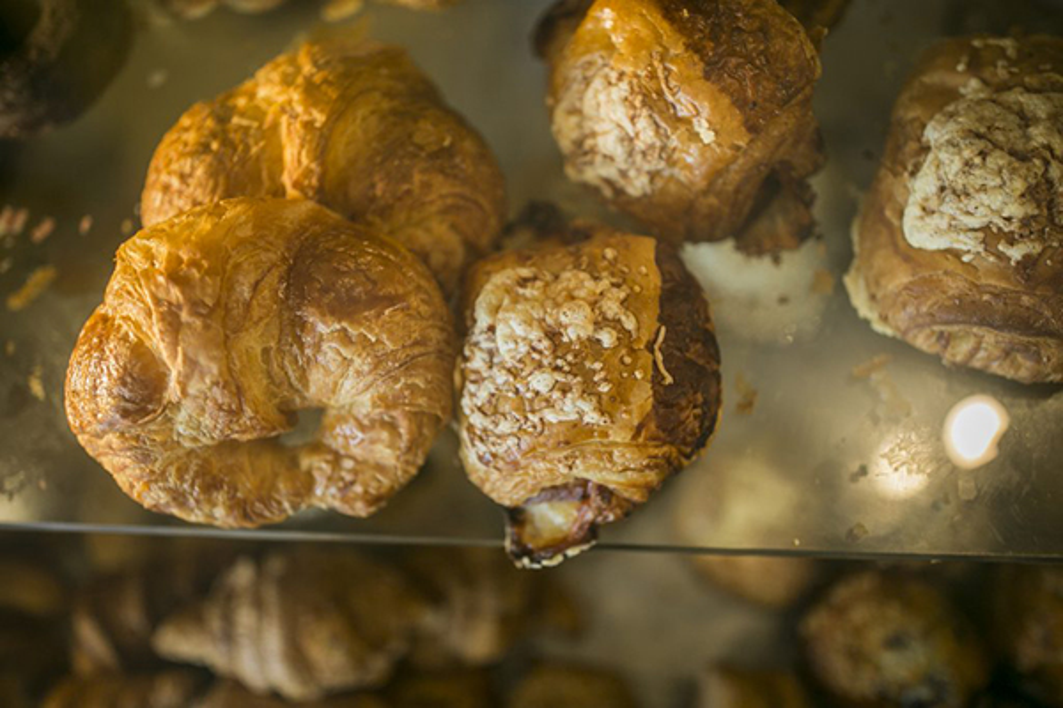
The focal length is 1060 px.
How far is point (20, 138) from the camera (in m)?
0.454
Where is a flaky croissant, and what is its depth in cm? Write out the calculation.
Position in the image: (261, 365)
Edge pixels: (66, 386), (452, 344)
Span in the image = √((452 - 66)² + (386 - 344)²) = 388 px
Real span ≈ 12.5 cm
Distance = focal length · real span / span in the image = 1060 · 12.5 / 388 = 34.1 cm
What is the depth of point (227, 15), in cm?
45.4
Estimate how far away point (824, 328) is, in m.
0.396
